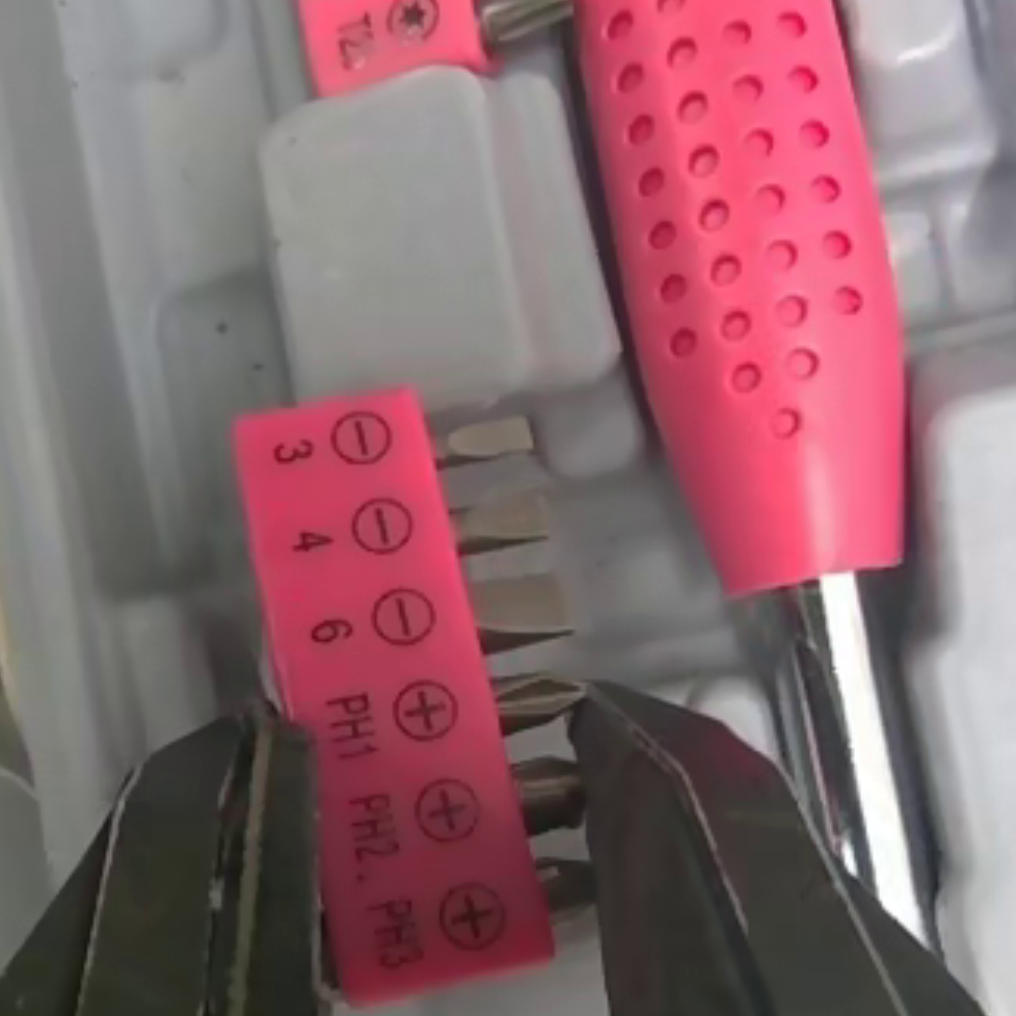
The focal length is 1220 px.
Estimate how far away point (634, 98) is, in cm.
10.3
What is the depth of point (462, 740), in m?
0.093
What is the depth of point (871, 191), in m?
0.099
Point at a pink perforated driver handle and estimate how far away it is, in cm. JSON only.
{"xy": [727, 126], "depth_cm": 9.9}
